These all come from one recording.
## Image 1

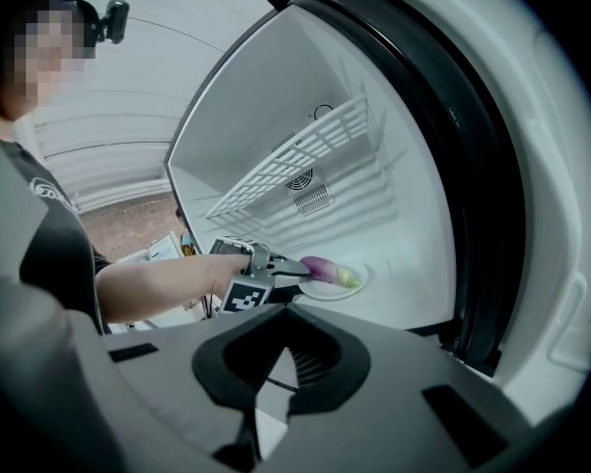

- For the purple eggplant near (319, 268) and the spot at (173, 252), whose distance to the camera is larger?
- the spot at (173, 252)
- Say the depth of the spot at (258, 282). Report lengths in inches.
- 7.7 inches
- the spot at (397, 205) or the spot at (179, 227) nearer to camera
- the spot at (397, 205)
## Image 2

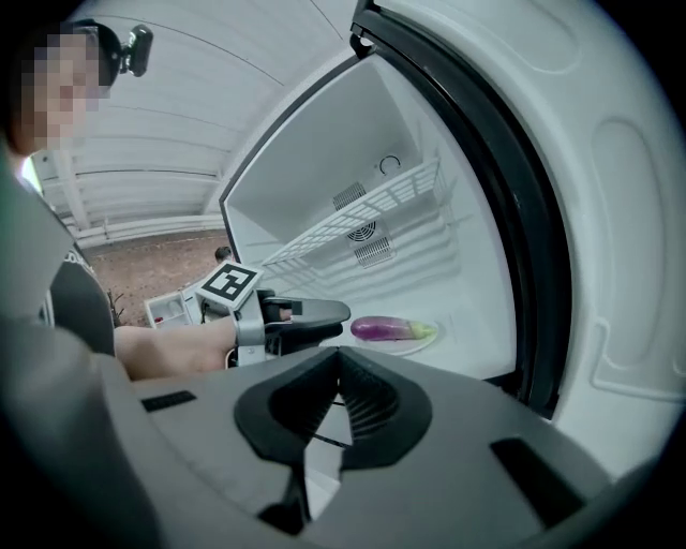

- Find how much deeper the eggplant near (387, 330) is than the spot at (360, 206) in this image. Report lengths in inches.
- 2.6 inches
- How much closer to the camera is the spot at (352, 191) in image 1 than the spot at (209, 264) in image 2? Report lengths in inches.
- 77.5 inches
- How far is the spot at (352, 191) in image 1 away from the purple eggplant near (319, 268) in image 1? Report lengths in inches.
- 7.2 inches
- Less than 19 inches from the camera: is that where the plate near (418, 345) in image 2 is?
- yep
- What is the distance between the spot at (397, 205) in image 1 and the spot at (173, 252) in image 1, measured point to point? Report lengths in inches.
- 78.9 inches
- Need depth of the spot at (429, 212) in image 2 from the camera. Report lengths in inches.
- 12.0 inches
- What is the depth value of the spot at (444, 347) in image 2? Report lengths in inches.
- 8.3 inches
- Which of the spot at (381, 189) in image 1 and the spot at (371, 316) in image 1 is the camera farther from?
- the spot at (381, 189) in image 1
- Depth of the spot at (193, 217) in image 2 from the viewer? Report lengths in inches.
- 72.4 inches
